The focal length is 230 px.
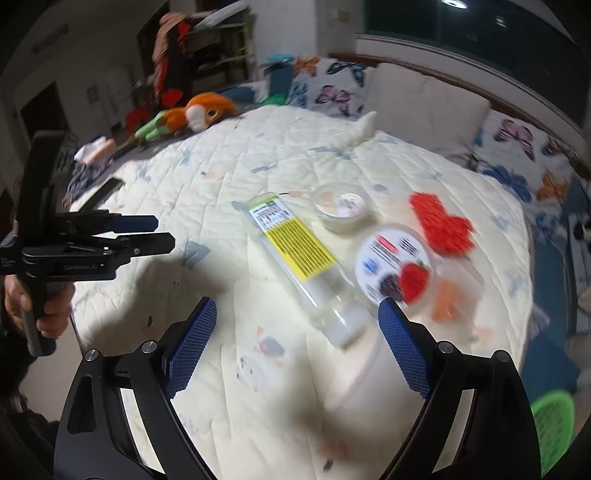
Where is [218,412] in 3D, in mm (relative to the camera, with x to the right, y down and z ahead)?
(-67, 148, 143)

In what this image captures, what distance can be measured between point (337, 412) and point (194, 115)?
0.67 meters

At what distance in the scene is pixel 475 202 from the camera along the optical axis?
0.30 metres

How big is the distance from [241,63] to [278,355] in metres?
2.26

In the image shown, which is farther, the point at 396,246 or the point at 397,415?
the point at 396,246

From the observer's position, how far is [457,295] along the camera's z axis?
0.17 m

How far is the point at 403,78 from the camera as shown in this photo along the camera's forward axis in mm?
792

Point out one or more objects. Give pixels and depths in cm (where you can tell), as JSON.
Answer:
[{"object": "bottle", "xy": [295, 254], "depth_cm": 18.4}, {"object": "ceiling lamp", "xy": [453, 3]}, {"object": "paper cup", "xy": [362, 373], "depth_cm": 16.3}, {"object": "green basket", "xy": [552, 424]}]

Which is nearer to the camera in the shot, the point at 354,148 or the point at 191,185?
the point at 191,185

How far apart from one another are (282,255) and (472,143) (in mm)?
1017

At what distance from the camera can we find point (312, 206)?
0.25 m

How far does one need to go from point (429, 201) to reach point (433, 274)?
122 mm

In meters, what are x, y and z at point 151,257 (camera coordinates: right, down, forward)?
(-0.194, 0.025, 0.258)

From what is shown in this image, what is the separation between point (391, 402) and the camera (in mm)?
142

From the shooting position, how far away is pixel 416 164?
0.37 m

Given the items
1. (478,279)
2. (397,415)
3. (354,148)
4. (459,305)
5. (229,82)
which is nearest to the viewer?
(397,415)

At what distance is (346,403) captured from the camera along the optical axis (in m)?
0.15

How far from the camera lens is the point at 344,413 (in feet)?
0.46
